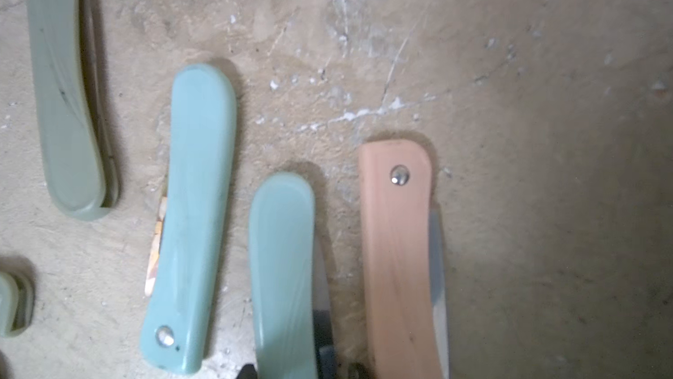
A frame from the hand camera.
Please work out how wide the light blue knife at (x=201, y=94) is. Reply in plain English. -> The real width of the light blue knife at (x=201, y=94) is roughly 2.0cm.
